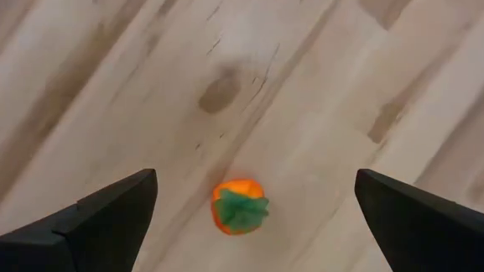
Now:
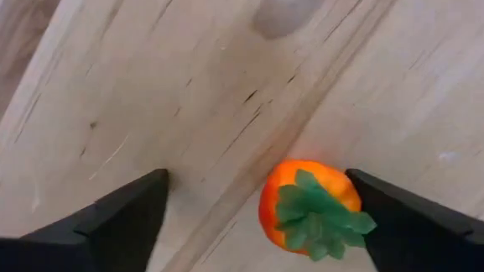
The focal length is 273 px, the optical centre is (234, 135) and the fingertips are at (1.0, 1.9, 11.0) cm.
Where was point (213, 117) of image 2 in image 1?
[177, 156]
